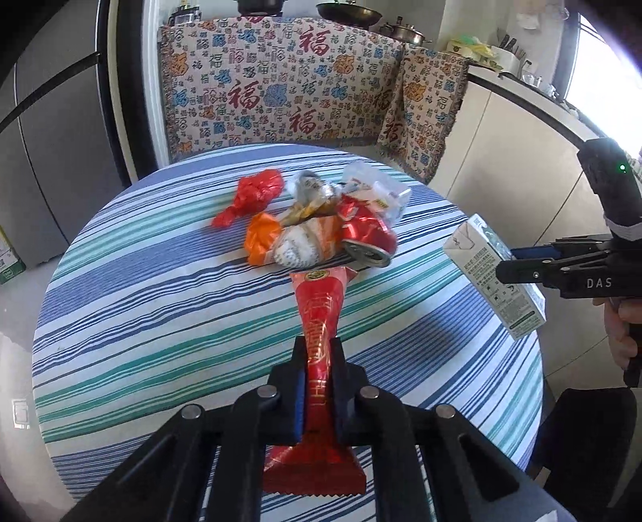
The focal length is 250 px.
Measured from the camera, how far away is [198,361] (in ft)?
0.57

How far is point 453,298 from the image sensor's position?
0.25 metres

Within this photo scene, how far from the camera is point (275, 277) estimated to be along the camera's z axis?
9.30 inches

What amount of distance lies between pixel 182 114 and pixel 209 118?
105mm

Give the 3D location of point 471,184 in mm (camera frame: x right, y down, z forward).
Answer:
(587, -342, 750)

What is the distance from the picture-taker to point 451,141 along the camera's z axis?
0.77 m

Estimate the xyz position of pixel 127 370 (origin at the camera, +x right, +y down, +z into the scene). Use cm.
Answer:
(-16.3, 8.2, 15.3)

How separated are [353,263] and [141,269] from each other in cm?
23.4

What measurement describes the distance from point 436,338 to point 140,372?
275mm

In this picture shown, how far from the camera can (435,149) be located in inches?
32.53

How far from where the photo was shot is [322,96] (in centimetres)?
79.6

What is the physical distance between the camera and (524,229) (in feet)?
1.90

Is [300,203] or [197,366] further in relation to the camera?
[300,203]

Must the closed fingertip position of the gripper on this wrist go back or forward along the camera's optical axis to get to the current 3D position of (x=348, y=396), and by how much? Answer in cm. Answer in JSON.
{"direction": "back", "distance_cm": 6.0}

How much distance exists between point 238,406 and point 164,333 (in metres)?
0.16

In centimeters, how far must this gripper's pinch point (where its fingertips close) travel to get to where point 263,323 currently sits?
8.7

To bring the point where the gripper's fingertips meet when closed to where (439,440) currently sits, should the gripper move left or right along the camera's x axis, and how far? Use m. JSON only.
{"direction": "right", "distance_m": 0.034}

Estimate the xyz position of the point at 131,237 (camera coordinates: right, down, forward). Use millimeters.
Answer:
(-233, -46, 241)

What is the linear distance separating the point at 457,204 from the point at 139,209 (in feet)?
3.35

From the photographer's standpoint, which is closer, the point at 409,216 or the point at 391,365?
the point at 391,365

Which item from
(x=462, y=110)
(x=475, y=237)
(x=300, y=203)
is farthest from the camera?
(x=462, y=110)

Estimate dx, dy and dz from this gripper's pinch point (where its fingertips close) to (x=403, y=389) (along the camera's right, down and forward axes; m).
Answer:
(0.074, 0.062, 0.053)

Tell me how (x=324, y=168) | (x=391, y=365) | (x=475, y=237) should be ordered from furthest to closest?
(x=324, y=168), (x=391, y=365), (x=475, y=237)

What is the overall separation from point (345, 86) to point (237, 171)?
779mm

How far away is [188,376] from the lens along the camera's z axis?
0.16 meters

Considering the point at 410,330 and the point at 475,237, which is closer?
the point at 475,237

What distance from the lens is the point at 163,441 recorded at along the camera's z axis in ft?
0.15
